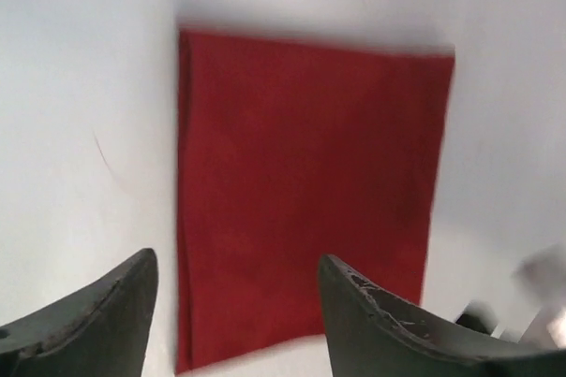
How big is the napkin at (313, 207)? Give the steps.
Physical size: about 24.1 cm
Edge pixels: (312, 335), (316, 43)
Size in pixels = sqrt((316 - 312)^2 + (335 - 43)^2) = 292 px
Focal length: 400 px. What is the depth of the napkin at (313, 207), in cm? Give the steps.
Depth = focal length * physical size / size in pixels = 400 * 24.1 / 292 = 33.0 cm
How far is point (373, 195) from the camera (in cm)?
35.4
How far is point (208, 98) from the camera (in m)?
0.261
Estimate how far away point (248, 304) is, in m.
0.316
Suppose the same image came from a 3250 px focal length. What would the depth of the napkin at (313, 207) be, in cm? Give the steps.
Depth = focal length * physical size / size in pixels = 3250 * 24.1 / 292 = 268.2 cm
